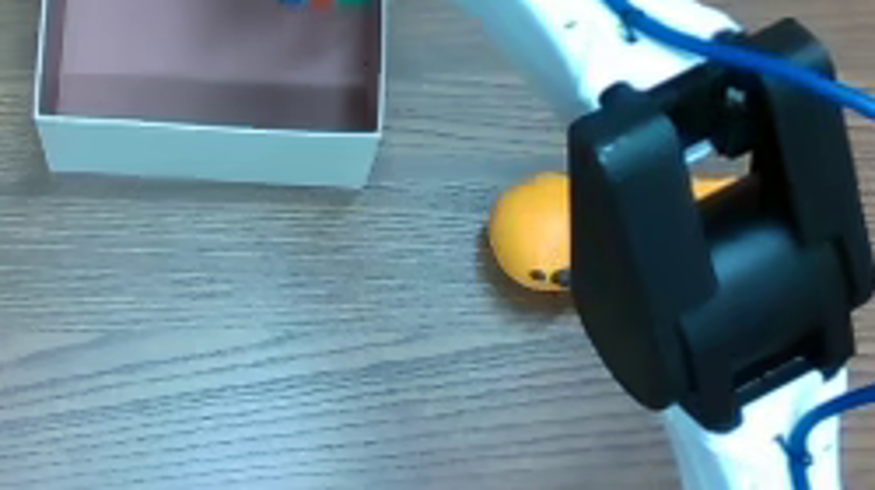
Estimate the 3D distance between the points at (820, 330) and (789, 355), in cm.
2.9
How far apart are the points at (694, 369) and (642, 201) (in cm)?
7.4
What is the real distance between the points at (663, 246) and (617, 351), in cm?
6.8
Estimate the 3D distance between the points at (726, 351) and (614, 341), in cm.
4.4
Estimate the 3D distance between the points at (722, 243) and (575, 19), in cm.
9.5
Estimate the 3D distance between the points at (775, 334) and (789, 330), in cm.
0.6
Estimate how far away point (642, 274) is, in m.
0.541
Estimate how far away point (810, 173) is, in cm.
55.1
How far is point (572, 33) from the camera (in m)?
0.571
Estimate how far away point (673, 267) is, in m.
0.544
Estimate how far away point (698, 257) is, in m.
0.546
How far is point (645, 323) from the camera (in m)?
0.554
